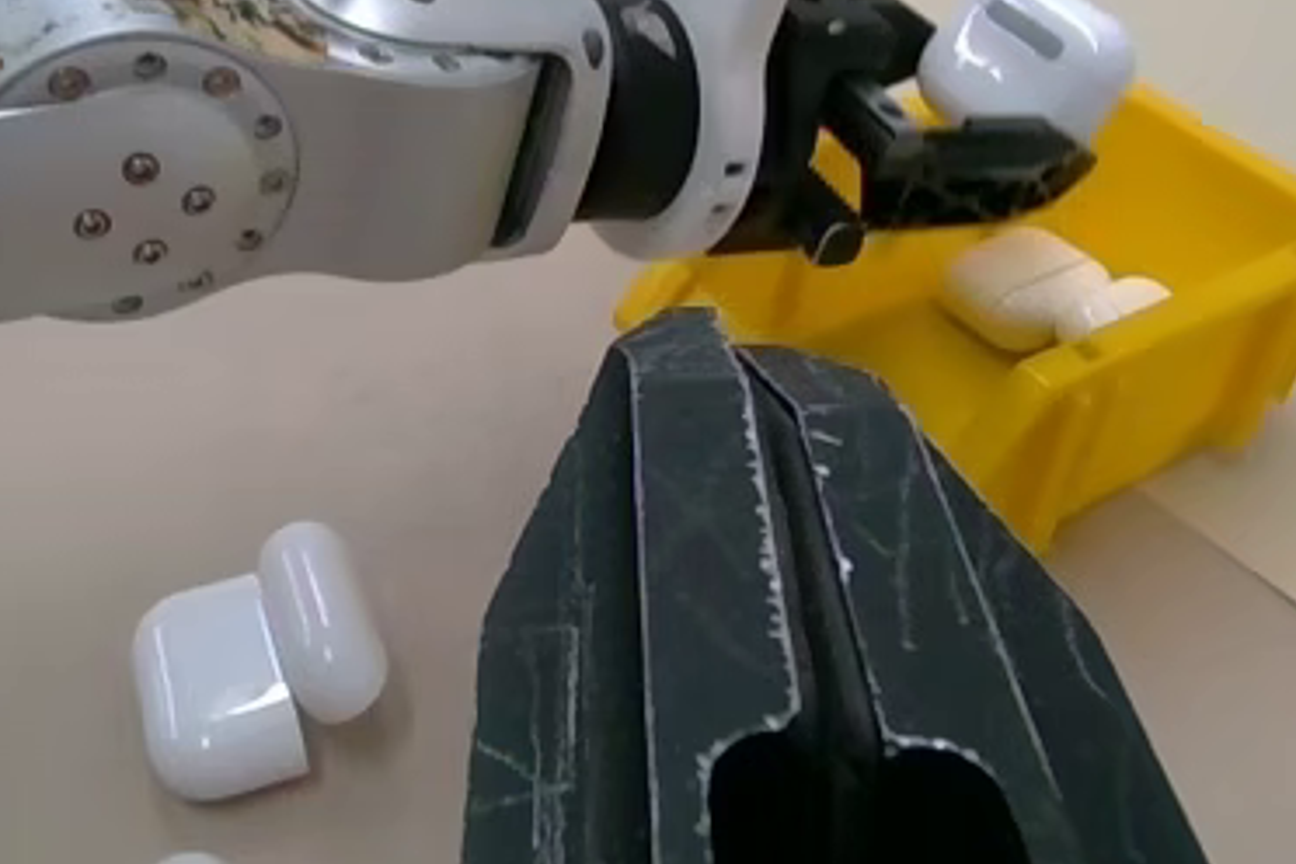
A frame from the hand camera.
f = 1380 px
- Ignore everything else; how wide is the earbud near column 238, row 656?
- 2.0 inches.
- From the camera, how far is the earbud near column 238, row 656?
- 11.5 inches.
